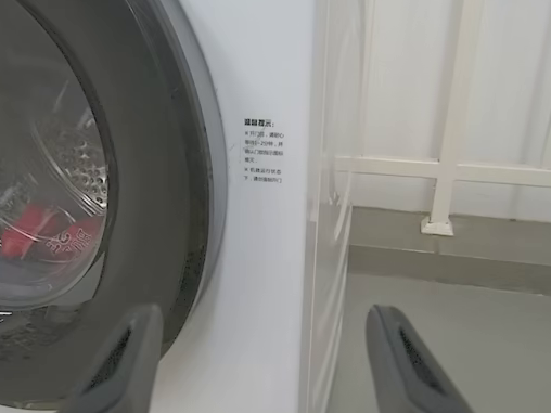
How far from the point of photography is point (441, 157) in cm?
133.6

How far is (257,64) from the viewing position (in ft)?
1.260

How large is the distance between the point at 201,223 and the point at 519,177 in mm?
1127

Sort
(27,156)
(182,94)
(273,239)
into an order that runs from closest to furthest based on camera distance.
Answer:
1. (182,94)
2. (273,239)
3. (27,156)

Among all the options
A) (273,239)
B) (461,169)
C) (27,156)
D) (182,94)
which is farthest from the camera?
(461,169)

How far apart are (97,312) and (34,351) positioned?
0.091 m

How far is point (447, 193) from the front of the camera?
135.4cm

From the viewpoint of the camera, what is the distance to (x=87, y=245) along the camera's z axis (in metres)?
0.545

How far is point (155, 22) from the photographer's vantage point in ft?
1.141

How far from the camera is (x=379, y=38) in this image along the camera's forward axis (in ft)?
4.506

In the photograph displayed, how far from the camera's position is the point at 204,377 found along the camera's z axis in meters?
0.483

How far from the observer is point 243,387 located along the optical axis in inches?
18.83

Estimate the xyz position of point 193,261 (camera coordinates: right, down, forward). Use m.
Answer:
(-0.062, 0.041, 0.392)

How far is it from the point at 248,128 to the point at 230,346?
194mm

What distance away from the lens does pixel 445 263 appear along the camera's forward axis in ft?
4.153

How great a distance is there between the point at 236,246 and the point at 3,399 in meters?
0.297

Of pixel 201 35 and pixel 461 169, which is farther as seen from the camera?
pixel 461 169

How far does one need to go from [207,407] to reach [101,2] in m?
0.357

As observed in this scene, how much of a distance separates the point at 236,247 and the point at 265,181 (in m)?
0.062

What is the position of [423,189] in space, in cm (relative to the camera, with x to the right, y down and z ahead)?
(38.8, -4.3, 145.7)

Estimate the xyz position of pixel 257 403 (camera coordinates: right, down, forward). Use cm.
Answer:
(-1.8, 18.5, 48.1)

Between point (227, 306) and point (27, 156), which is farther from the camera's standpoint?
point (27, 156)

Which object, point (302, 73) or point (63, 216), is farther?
point (63, 216)
